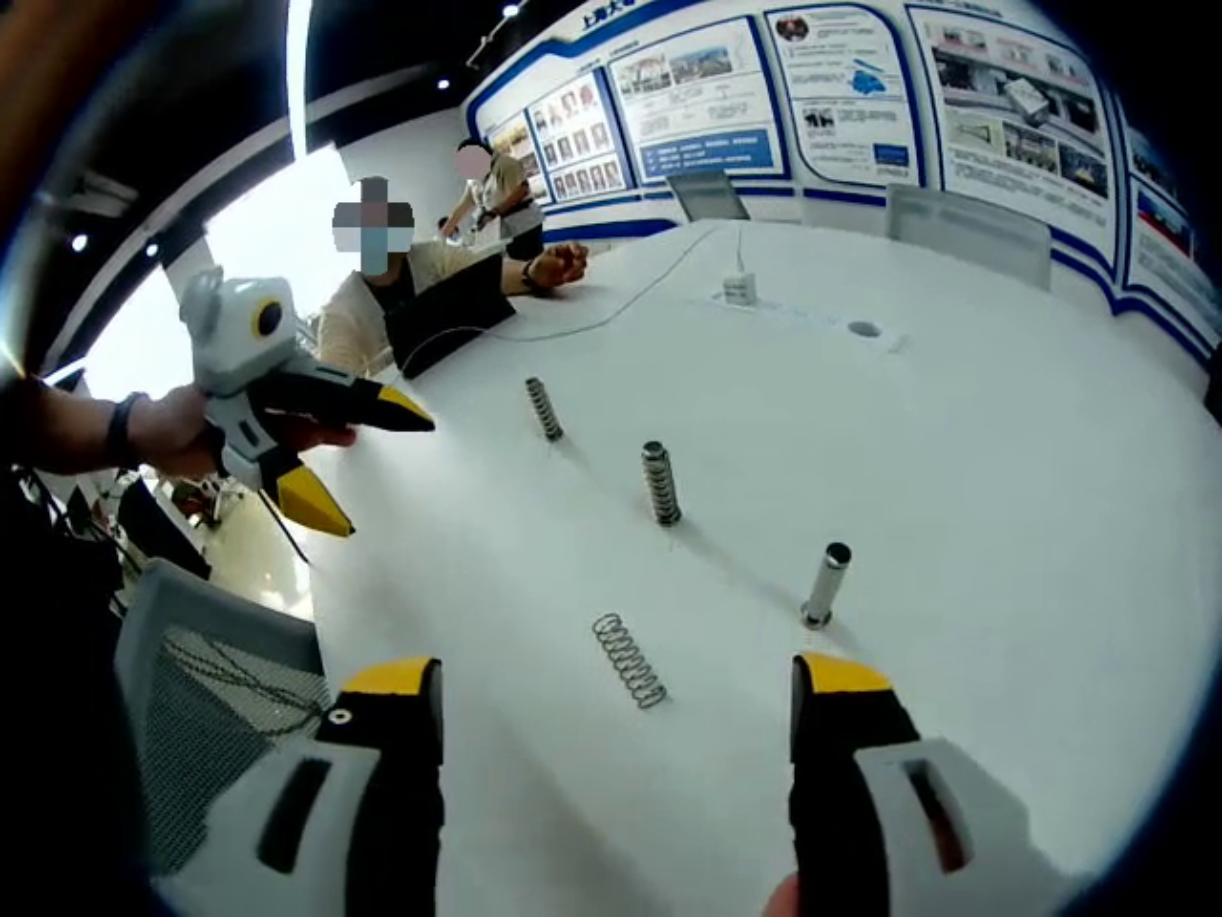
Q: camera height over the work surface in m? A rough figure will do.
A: 0.19 meters.
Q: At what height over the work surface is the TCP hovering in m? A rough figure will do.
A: 0.06 meters.
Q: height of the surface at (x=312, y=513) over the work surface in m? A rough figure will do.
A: 0.11 meters.
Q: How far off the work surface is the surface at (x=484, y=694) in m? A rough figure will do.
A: 0.00 meters.
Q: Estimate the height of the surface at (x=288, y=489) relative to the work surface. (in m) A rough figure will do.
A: 0.13 meters.
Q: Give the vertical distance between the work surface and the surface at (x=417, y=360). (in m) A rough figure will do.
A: 0.02 meters.
